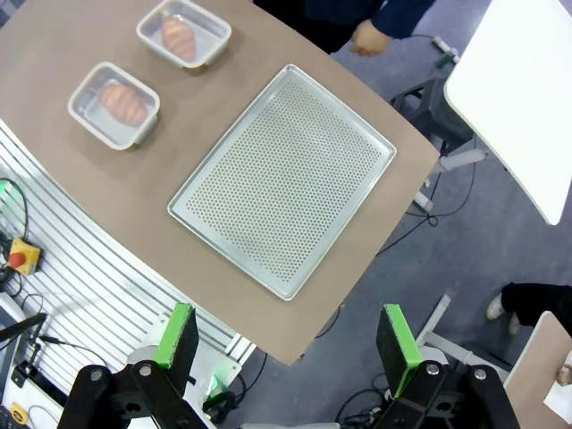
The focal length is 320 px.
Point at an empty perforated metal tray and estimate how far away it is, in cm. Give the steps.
Pixel: (283, 179)
Opposite edges: (226, 256), (345, 105)
Size in the image = √((345 - 226)² + (256 - 105)²) = 192 px
True size ≈ 40.7 cm
Distance from the camera = focal length × true size / size in the image = 320 × 40.7 / 192 = 67.8 cm
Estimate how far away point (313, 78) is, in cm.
66.4
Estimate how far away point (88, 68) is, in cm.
58.3
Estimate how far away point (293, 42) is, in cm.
65.9
